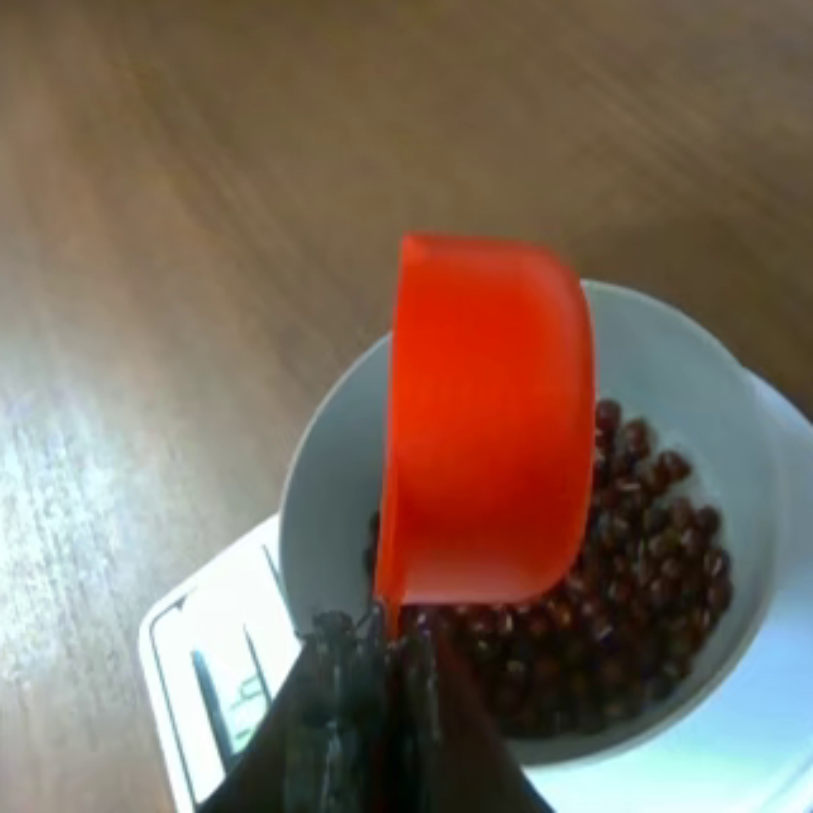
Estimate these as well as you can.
Which side, right or left, should the arm veer to deliberately nudge the scale at x=756, y=753?
right
Which side of centre, right or left, is the only one the part of the scale at x=756, y=753 is absent from?
left
